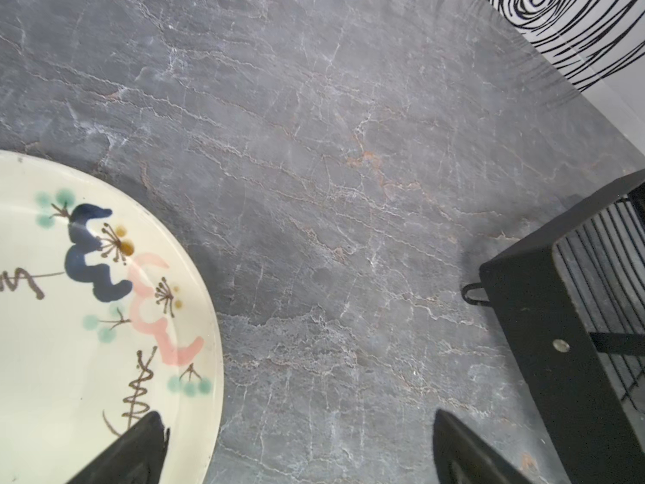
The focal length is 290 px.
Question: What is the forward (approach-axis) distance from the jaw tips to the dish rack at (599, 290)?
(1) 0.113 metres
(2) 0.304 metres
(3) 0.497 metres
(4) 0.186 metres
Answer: (4) 0.186 metres

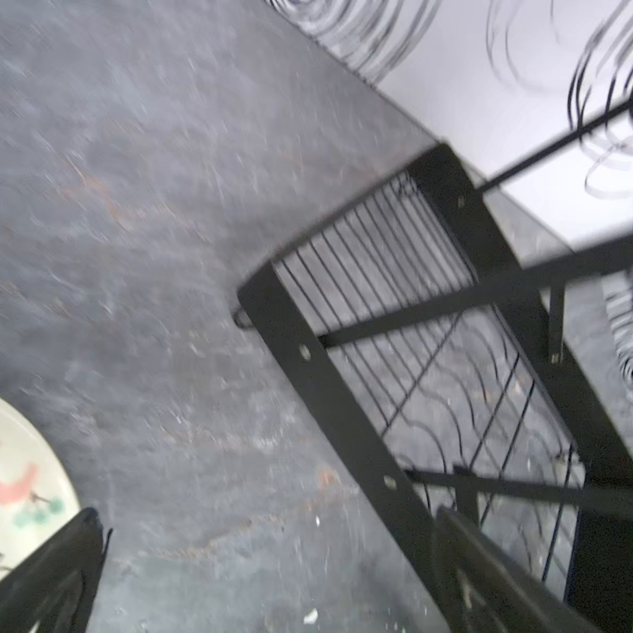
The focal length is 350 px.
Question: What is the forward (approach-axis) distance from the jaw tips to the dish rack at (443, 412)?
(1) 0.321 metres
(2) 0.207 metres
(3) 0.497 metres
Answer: (2) 0.207 metres

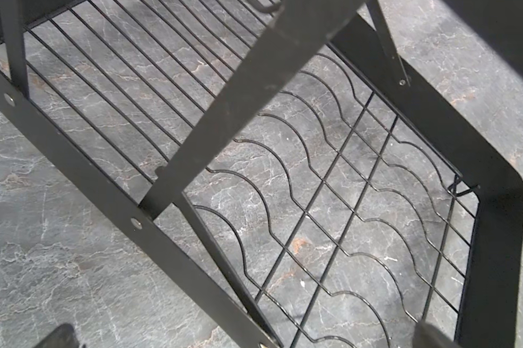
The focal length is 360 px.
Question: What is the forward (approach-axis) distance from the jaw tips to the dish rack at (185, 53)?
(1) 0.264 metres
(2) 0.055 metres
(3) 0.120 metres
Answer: (1) 0.264 metres

